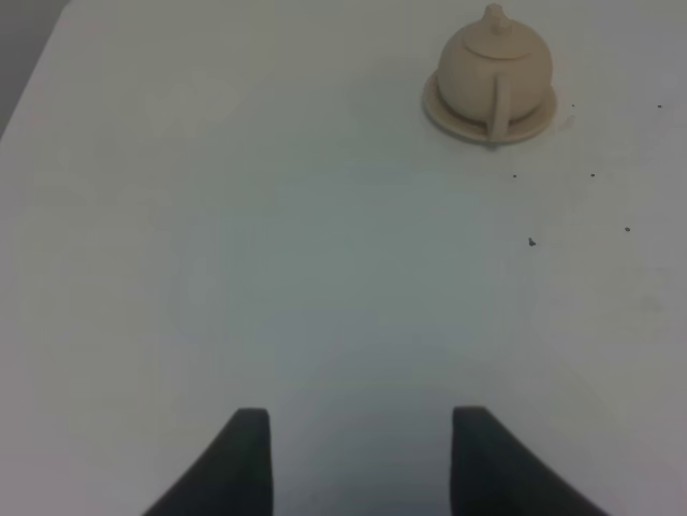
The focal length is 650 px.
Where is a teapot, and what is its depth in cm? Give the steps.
Pixel: (495, 65)
Endpoints: (444, 48), (548, 124)
Size in the image = √((548 - 444)² + (124 - 48)²) = 129 px
True size ≈ 10.2 cm
Distance from the camera = focal length × true size / size in the image = 650 × 10.2 / 129 = 51.4 cm
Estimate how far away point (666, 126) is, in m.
0.503
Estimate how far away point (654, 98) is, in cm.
52.2
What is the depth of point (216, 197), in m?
0.487
